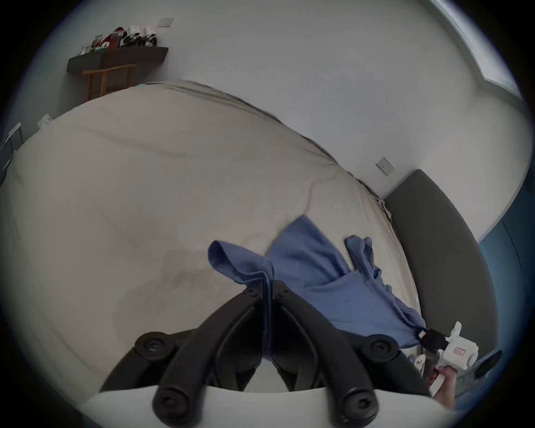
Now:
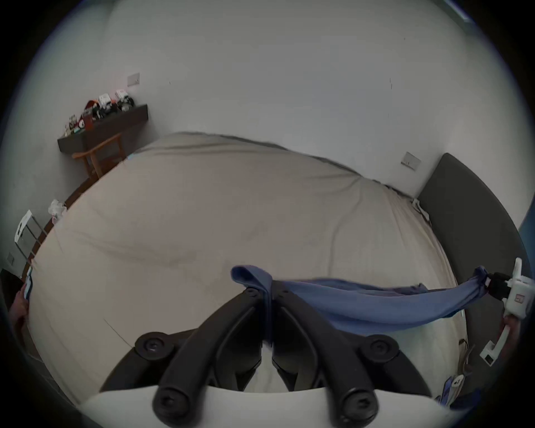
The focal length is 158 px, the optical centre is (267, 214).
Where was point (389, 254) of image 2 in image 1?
[355, 217]
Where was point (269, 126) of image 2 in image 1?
[273, 99]
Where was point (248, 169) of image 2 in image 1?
[249, 122]
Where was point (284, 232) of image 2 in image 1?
[276, 167]
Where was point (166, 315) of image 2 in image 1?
[162, 189]
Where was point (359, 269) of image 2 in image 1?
[332, 214]
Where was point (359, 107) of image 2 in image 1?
[353, 108]
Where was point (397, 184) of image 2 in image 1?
[368, 181]
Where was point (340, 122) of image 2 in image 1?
[333, 114]
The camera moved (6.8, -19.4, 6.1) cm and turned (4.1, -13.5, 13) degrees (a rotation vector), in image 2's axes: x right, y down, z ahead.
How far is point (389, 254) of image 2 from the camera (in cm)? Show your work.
In image 1: (355, 217)
Lens distortion: too large to triangulate
Estimated depth ≈ 46.2 cm
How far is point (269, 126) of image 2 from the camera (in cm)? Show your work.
In image 1: (273, 99)
Lens distortion: too large to triangulate
Estimated depth ≈ 86.8 cm
